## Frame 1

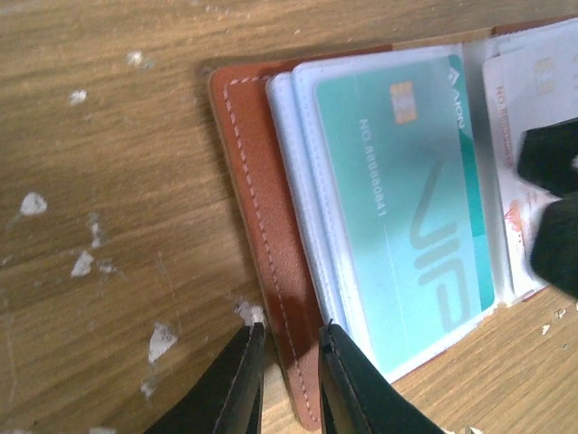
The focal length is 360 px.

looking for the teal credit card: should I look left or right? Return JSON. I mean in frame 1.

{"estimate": "right"}

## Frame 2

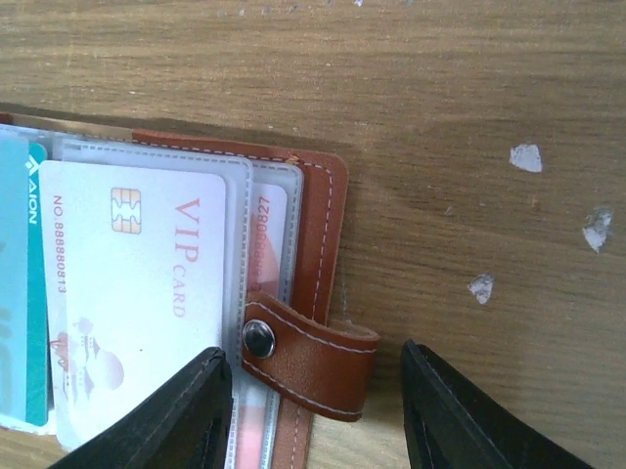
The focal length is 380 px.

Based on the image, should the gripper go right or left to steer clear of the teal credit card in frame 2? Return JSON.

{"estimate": "right"}

